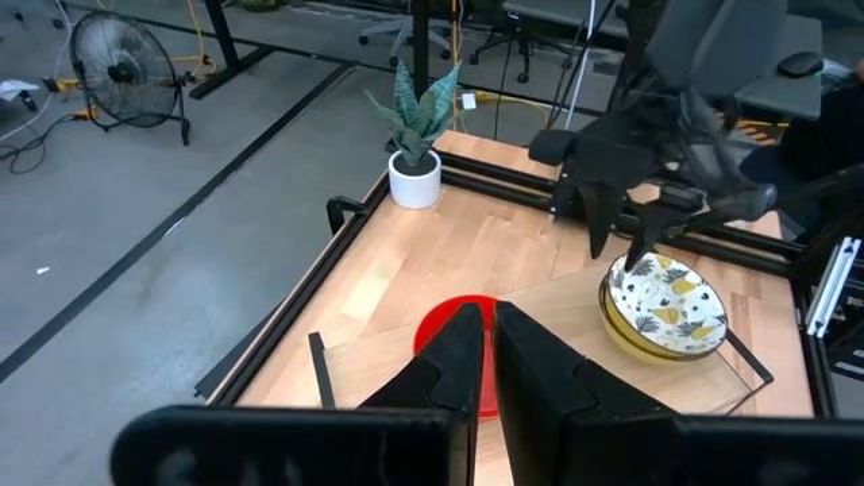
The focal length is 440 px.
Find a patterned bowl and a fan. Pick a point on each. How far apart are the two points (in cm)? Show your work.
Patterned bowl: at (664, 312), depth ≈ 47.2 cm
Fan: at (130, 81), depth ≈ 239.7 cm
Difference across the image ≈ 218.5 cm
Depth difference = 239.7 − 47.2 = 192.5 cm
Distance = √(difference across the image² + depth difference²) = √(218.5² + 192.5²) = 291.2 cm
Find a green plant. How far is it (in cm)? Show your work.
Position in the image: (419, 120)
Edge pixels: (388, 125), (455, 87)
Size in the image = √((455 − 388)² + (125 − 87)²) = 77 px
Real size ≈ 13.4 cm
Depth = focal length × real size / size in the image = 440 × 13.4 / 77 = 76.6 cm
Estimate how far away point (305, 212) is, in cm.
203.8
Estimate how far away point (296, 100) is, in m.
2.718
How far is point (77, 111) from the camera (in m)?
2.552
